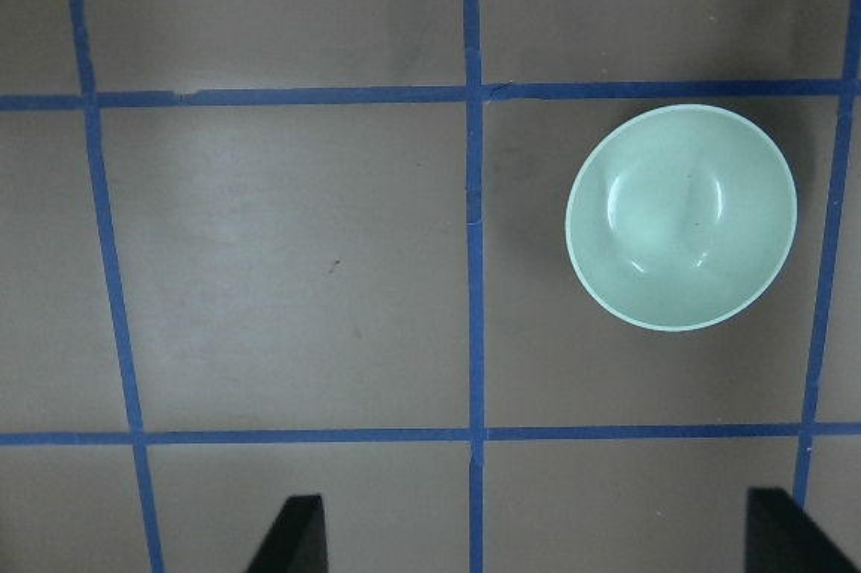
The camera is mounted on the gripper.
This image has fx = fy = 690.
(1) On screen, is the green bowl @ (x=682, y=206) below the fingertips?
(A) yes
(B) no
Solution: B
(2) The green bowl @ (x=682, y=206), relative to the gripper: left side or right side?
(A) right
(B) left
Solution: A
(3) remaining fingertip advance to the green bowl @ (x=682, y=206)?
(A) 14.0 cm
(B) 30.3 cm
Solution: B
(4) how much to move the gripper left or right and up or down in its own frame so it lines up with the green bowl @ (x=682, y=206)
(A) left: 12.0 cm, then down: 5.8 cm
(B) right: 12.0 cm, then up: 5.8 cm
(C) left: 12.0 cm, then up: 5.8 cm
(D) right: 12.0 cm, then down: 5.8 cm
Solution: B
